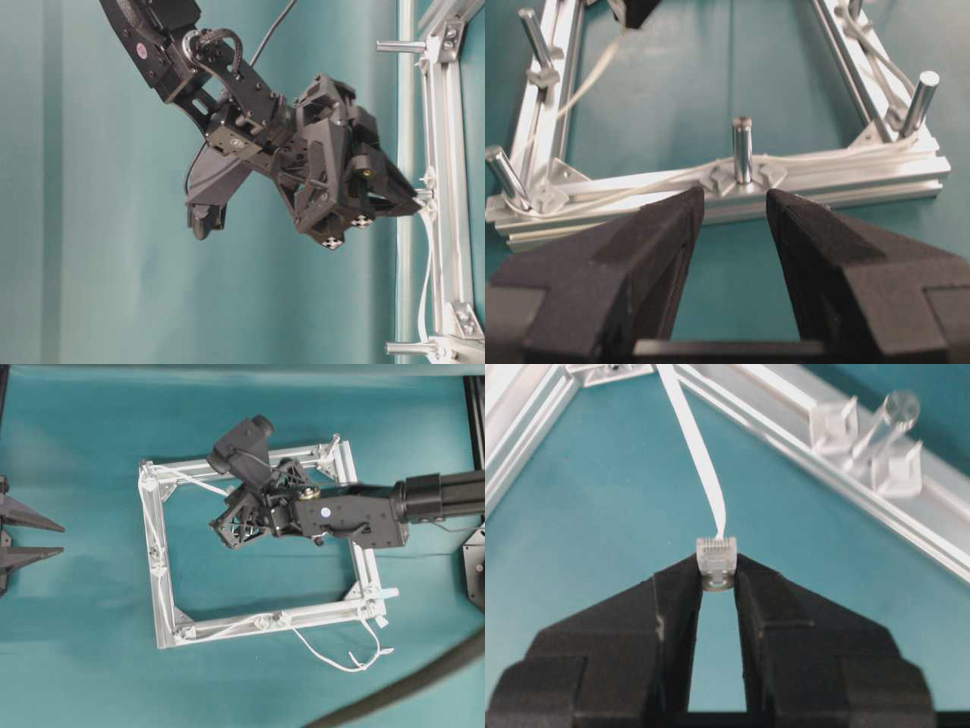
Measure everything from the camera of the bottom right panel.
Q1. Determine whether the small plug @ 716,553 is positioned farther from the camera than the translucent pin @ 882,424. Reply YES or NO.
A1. NO

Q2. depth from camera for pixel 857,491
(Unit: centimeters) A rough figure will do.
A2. 22 centimeters from the camera.

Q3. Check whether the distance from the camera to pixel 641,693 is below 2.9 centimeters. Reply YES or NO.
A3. NO

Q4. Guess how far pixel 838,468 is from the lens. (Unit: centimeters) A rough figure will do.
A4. 22 centimeters.

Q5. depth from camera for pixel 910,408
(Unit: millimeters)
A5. I'd say 169 millimeters.

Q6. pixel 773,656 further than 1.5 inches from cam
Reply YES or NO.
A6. YES

